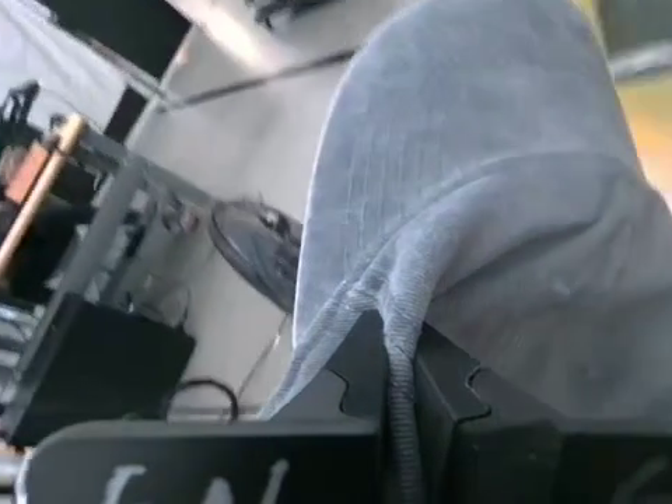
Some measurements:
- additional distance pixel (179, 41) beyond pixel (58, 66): 2.1 feet
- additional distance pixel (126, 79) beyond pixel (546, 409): 14.3 feet
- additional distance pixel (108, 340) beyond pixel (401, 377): 6.2 feet
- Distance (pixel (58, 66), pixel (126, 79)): 1.9 feet
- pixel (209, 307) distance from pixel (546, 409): 7.7 feet
